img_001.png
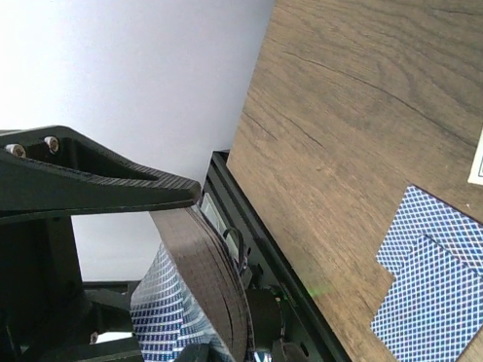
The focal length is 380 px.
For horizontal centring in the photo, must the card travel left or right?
Left.
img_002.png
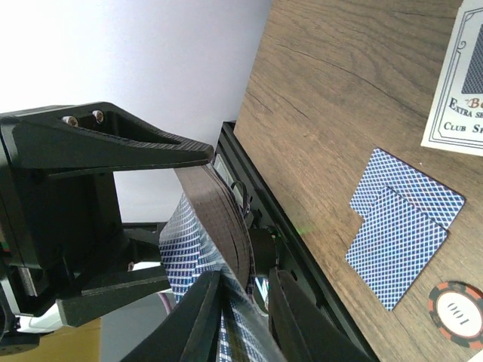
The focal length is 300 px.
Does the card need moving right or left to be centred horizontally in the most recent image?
Left.
